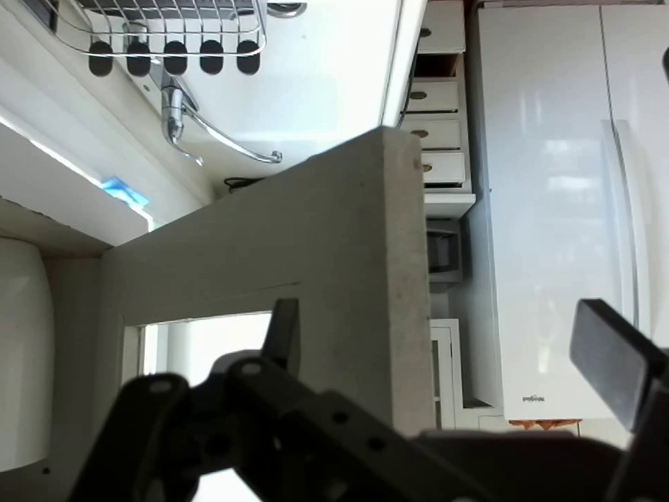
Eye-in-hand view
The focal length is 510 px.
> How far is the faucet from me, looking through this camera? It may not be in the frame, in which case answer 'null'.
About 1.09 metres from the camera.
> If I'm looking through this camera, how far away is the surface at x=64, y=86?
Around 0.84 metres.
